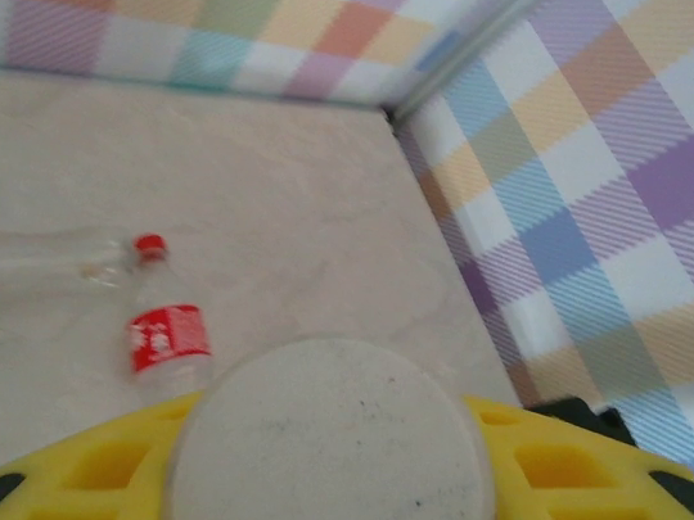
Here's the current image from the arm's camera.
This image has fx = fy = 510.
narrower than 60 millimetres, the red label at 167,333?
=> yes
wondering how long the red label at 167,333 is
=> 60 millimetres
